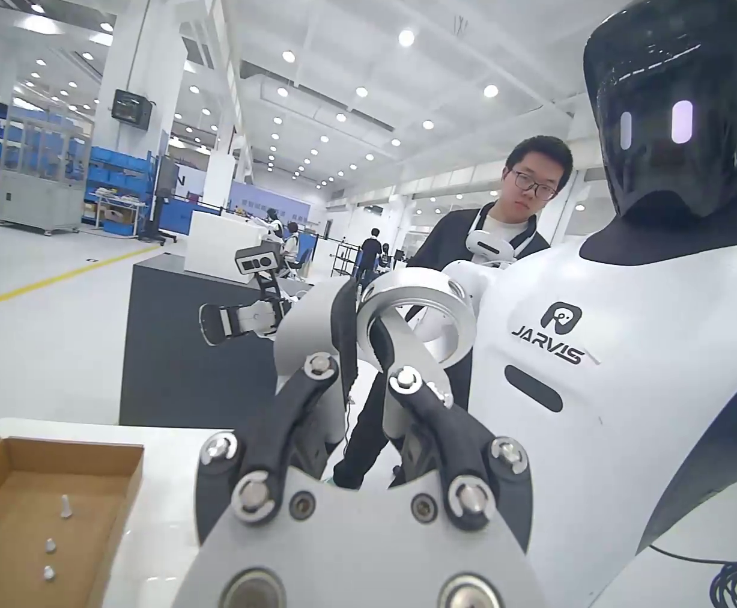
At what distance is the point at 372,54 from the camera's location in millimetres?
5494

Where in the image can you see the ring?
(417, 322)

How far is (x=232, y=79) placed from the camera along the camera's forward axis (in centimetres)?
642.5

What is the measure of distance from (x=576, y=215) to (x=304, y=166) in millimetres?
6436

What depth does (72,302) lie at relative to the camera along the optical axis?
2.51m

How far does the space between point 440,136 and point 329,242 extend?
399.7 centimetres

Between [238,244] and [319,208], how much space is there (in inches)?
271.94

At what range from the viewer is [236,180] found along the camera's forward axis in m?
7.29

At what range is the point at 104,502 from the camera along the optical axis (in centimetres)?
41.1

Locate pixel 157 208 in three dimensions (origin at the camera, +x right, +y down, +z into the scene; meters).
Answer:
(-4.616, -2.088, 6.014)

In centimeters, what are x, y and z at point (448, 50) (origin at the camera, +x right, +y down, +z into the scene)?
(142.3, -450.3, 493.7)

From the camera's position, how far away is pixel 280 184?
296.22 inches

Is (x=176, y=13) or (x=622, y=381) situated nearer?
(x=622, y=381)

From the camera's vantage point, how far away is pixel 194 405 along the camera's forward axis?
120.2cm

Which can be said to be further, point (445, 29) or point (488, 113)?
point (488, 113)

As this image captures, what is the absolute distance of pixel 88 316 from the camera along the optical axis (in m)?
2.35

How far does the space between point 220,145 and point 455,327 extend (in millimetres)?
8698
